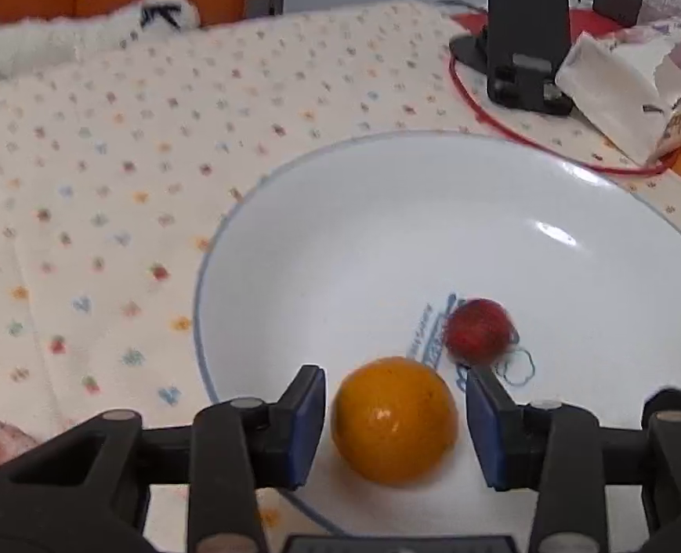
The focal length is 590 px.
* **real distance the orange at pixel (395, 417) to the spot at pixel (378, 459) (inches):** 0.5
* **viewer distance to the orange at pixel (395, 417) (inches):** 6.1
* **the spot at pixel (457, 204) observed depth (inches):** 10.5
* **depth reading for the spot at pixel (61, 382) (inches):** 8.0
